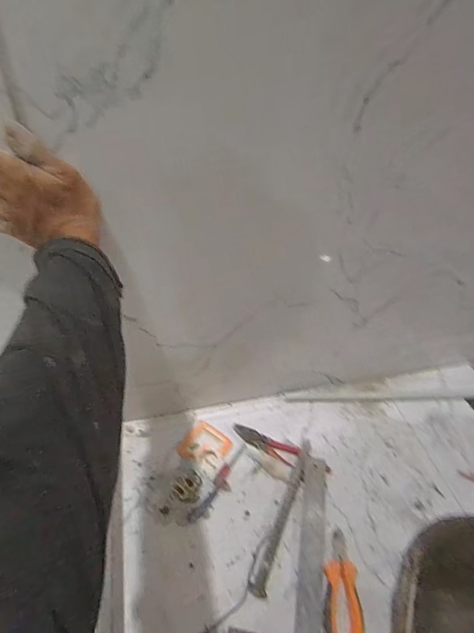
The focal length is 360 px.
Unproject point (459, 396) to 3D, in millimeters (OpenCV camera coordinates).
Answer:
(509, 182, 827)

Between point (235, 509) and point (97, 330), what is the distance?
0.446 metres

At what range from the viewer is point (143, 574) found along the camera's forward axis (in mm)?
553

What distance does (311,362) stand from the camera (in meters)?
0.751

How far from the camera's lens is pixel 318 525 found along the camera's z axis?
1.994 feet

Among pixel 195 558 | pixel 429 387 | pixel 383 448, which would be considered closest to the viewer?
pixel 195 558

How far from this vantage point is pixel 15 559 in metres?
0.203

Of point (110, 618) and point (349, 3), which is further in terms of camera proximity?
point (110, 618)

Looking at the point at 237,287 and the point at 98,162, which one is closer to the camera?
the point at 98,162

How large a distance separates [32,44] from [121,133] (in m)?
0.097

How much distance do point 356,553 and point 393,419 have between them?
282 mm

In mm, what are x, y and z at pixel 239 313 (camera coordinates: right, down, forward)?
(4, -6, 621)

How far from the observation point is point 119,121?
365 mm

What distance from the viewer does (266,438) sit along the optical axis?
0.711 metres

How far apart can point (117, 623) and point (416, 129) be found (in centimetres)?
76.3

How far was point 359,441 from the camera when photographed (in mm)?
735

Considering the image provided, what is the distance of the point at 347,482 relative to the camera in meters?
0.671

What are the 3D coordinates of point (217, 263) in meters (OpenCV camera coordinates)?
(-0.030, -0.082, 0.559)

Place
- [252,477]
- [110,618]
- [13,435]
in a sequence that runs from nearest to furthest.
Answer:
[13,435] < [110,618] < [252,477]

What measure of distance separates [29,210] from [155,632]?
0.560m

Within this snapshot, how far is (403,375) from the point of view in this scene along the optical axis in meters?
0.867

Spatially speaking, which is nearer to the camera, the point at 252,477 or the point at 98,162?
the point at 98,162

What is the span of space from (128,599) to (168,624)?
0.065 metres
